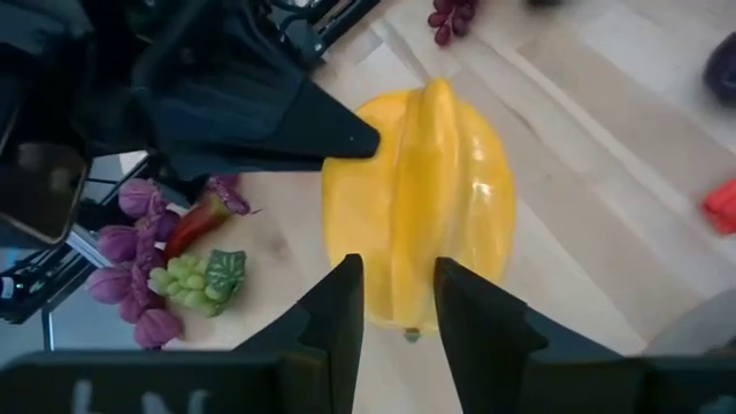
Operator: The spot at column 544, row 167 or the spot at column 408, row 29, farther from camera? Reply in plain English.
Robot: Of the pair the spot at column 544, row 167 and the spot at column 408, row 29, the one farther out is the spot at column 408, row 29.
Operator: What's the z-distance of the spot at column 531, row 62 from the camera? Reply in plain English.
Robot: From where the picture was taken, the spot at column 531, row 62 is about 14.7 in away.
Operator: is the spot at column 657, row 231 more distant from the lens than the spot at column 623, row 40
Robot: No
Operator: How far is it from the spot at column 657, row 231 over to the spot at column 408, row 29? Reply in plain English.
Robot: Between the spot at column 657, row 231 and the spot at column 408, row 29, the distance is 13.3 in.
